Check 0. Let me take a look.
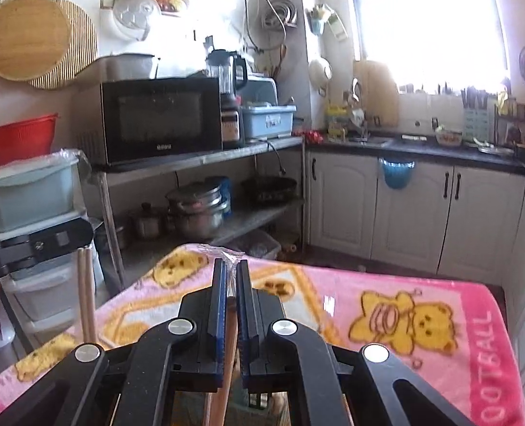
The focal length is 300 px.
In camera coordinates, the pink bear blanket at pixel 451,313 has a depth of 47 centimetres.
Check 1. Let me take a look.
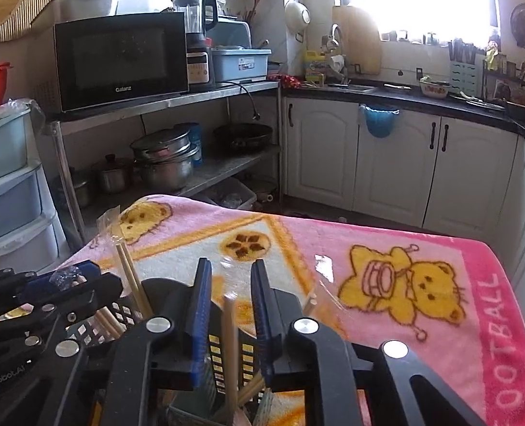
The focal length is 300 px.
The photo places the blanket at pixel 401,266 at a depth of 46 centimetres.
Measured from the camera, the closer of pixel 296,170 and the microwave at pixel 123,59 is the microwave at pixel 123,59.
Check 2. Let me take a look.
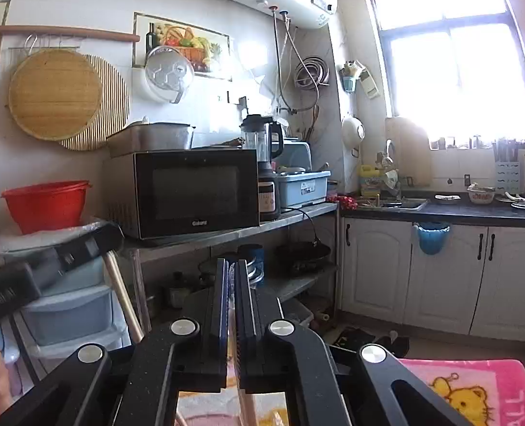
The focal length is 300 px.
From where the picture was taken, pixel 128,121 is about 108 centimetres away.
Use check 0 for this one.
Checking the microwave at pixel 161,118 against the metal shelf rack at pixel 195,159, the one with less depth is the microwave.
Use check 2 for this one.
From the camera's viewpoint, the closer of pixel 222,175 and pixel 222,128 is pixel 222,175.
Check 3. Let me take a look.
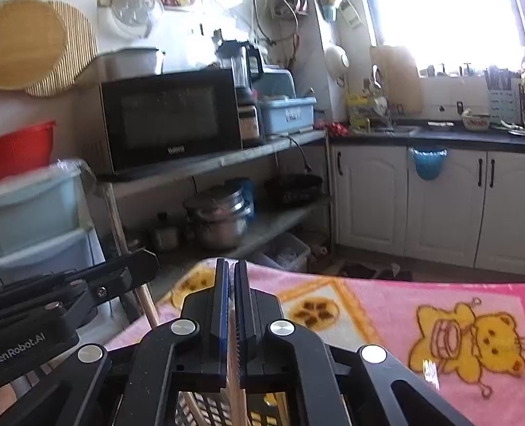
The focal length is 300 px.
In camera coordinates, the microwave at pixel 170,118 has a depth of 75 centimetres.
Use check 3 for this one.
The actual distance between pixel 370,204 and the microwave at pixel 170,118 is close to 113 centimetres.
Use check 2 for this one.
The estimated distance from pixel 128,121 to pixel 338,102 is 130 centimetres.
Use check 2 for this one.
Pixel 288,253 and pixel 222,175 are 81 centimetres apart.
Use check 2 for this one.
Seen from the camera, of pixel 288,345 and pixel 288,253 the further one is pixel 288,253.
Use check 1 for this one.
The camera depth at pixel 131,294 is 22 centimetres.
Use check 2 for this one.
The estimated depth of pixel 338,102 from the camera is 179 centimetres.
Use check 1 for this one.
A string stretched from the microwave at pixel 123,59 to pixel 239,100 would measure 104 centimetres.
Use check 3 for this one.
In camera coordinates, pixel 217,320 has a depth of 8 centimetres.
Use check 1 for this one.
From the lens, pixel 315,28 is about 169 centimetres away.
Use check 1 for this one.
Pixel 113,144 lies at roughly 112 centimetres from the camera.
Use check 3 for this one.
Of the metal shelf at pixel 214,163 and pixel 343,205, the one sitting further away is pixel 343,205.
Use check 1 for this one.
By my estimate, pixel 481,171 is 109 centimetres from the camera.
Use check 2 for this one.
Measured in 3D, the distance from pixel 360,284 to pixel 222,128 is 115 centimetres.
